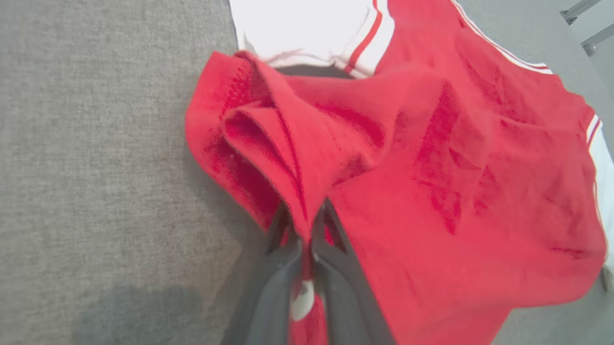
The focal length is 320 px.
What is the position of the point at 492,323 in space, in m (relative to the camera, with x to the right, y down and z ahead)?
(0.106, 0.086, 0.175)

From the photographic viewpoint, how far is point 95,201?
11.1 centimetres

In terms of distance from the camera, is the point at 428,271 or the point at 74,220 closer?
the point at 74,220

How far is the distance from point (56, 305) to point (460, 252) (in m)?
0.179

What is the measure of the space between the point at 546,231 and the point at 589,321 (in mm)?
118

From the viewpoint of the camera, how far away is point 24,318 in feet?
0.308

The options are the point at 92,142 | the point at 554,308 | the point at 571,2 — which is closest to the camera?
the point at 92,142

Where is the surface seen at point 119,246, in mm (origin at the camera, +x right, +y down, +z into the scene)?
(-65, 26, 110)

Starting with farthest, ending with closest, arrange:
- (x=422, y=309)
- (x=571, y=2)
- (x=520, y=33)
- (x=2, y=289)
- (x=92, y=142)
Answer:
(x=571, y=2) > (x=520, y=33) > (x=422, y=309) > (x=92, y=142) > (x=2, y=289)

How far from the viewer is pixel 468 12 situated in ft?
1.000

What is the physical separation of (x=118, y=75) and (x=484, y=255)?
0.202 metres

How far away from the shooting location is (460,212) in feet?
0.563

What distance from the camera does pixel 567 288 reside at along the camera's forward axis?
0.202m

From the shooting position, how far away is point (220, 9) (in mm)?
161

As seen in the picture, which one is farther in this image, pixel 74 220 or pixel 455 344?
pixel 455 344

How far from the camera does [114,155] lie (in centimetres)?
11.8

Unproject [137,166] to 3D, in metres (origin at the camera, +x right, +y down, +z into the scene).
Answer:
(-0.063, -0.002, 0.120)

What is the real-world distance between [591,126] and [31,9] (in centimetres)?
42.9

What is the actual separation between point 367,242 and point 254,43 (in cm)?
11.1

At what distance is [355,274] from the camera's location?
2.85 inches

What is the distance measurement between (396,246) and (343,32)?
4.34 inches

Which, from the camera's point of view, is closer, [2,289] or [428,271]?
[2,289]

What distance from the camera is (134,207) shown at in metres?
0.116
